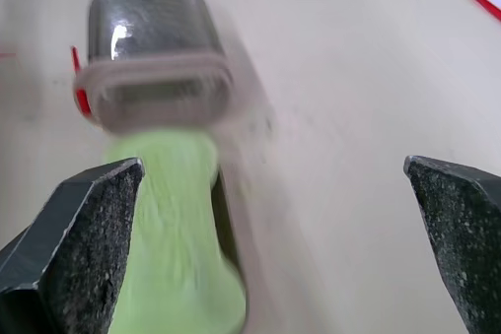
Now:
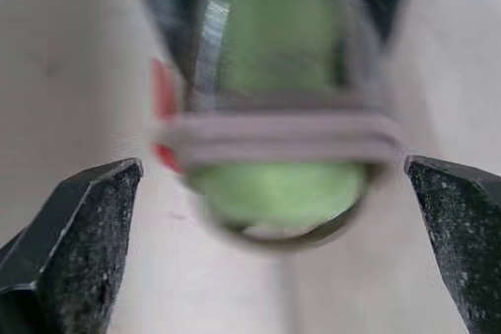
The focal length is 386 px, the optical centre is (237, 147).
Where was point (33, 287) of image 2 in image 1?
on the gripper
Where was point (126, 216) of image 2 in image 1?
on the gripper
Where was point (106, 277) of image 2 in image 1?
on the gripper
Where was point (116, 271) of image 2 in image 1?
on the gripper
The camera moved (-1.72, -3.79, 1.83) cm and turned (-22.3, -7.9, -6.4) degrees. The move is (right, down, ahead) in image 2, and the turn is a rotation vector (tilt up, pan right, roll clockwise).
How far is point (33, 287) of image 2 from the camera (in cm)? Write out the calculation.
Same point in image 1: it moves with the camera, so can't triangulate
Estimated depth ~ 5.5 cm
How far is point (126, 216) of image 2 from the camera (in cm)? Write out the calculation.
Same point in image 1: it moves with the camera, so can't triangulate
Estimated depth ~ 9.2 cm
